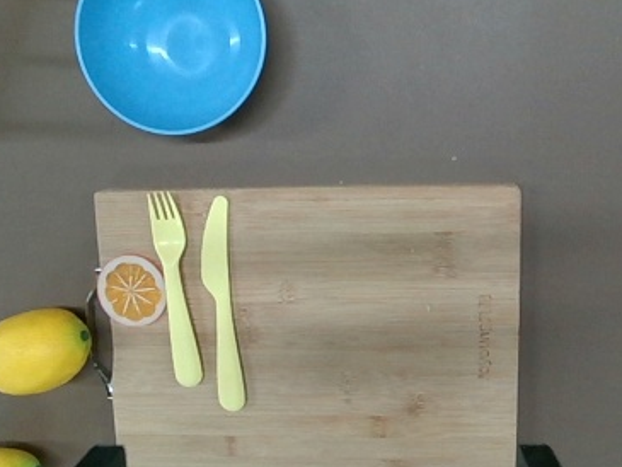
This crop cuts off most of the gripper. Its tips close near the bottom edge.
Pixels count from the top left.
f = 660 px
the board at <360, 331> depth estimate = 52 centimeters
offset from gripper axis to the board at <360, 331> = 1 centimeter right, 6 centimeters down
